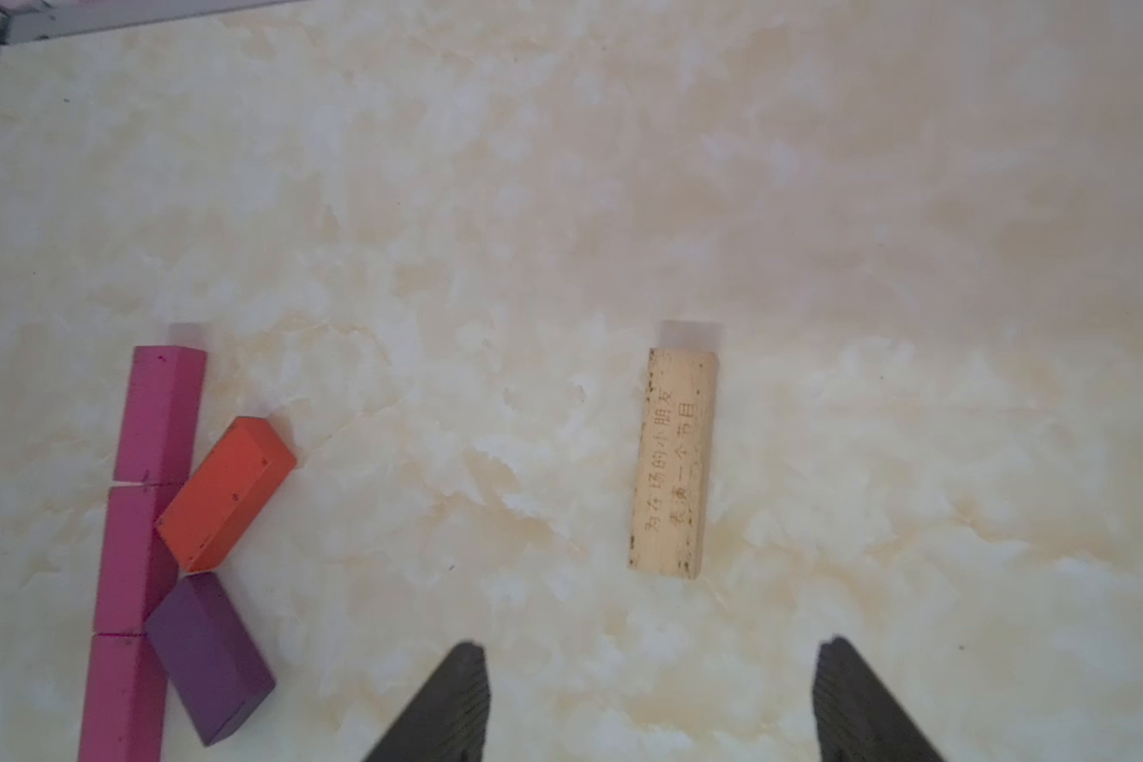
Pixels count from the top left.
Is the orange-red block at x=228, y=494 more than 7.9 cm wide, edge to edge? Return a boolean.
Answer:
False
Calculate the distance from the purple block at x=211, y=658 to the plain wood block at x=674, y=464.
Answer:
In the real scene, the purple block at x=211, y=658 and the plain wood block at x=674, y=464 are separated by 21.5 cm, point to point.
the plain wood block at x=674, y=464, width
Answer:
The real width of the plain wood block at x=674, y=464 is roughly 2.5 cm.
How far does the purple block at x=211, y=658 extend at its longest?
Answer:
The estimated length of the purple block at x=211, y=658 is 6.4 cm.
